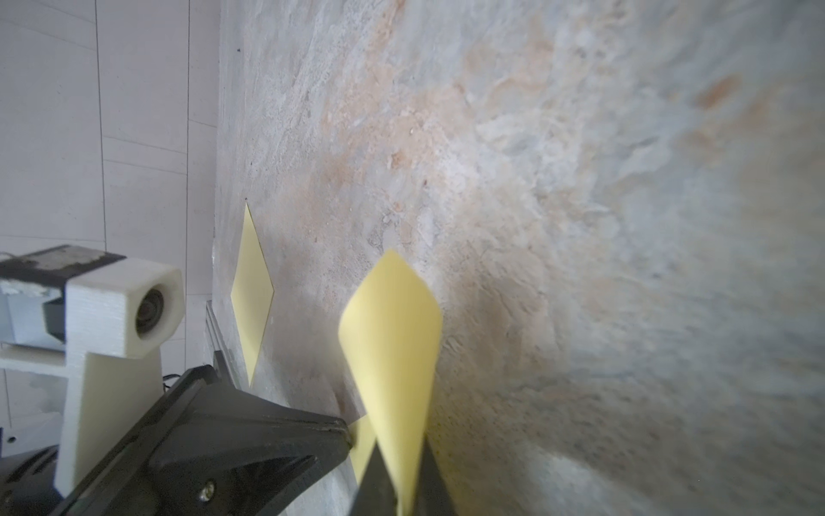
The along-axis distance from the fingertips to the yellow paper @ 253,291 works out to 21.9 centimeters.
